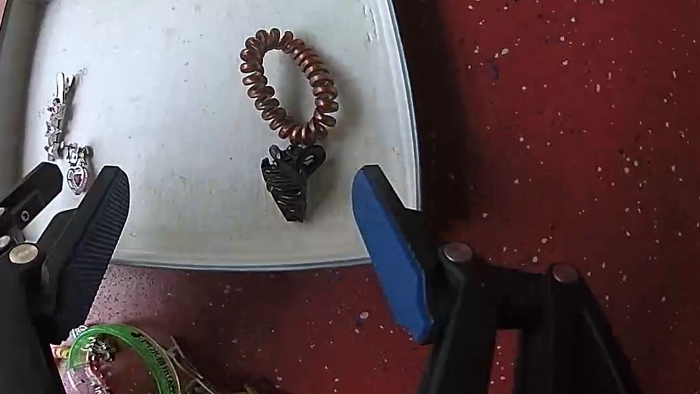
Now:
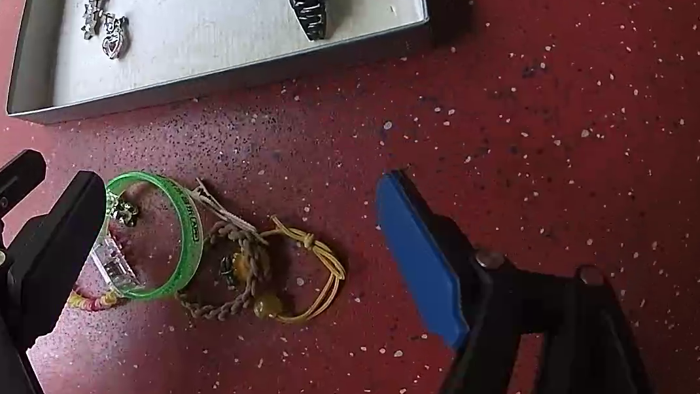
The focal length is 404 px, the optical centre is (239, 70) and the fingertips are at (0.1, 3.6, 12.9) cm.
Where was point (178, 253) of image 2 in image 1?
out of view
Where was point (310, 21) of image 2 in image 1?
[289, 208]
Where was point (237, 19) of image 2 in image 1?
[210, 178]
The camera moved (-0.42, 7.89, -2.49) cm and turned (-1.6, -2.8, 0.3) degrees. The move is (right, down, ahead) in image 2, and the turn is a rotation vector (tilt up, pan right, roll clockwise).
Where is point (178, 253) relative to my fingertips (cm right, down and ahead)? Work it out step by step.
In image 1: out of view, so can't triangulate
Estimated depth ≈ 20.4 cm
Right of the camera ≈ -3.4 cm
Down from the camera ≈ 10.0 cm
Offset = (right, down, depth) − fingertips = (-3.4, 10.0, 20.4) − (0.1, 3.6, 12.9) = (-3.5, 6.4, 7.5) cm
Between the fingers? no
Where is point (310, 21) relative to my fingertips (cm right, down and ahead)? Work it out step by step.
In image 1: (289, 208)
Lens distortion: small
Without the rotation = (289, 208) rotated by (1.6, 2.8, -0.3) degrees = (309, 196)
Disparity in y = 196 − 21 = 175 px
Pixels from centre = 196 − 70 = 126 px
Depth = (focal length × move down − pixels from centre × move ahead) ÷ disparity = (404 × 7.89 − 126 × (-2.49)) ÷ 175 = (3187.56 − (-313.74)) ÷ 175 = 3501.3 ÷ 175 = 20.0 cm
Right of the camera = (x − centre x) × depth ÷ focal length = (310 − 239) × 20.0 ÷ 404 = 3.5 cm
Down from the camera = (y − centre y) × depth ÷ focal length = (21 − 70) × 20.0 ÷ 404 = -2.4 cm
Offset = (right, down, depth) − fingertips = (3.5, -2.4, 20.0) − (0.1, 3.6, 12.9) = (3.4, -6.0, 7.1) cm
Between the fingers? no
